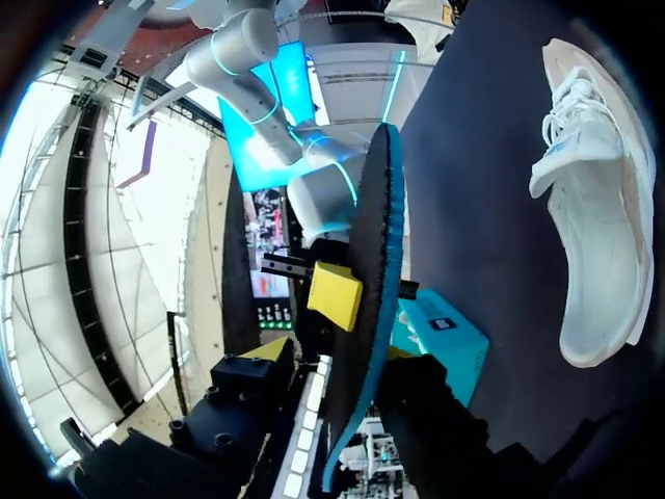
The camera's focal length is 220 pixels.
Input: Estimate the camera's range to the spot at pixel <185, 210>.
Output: 15.0 feet
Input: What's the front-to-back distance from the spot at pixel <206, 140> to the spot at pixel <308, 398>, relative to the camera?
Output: 5.7 feet
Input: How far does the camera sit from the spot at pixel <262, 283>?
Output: 23.0 feet
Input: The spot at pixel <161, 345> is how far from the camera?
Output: 12.9 feet
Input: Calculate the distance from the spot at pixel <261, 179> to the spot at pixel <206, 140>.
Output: 15.8 feet
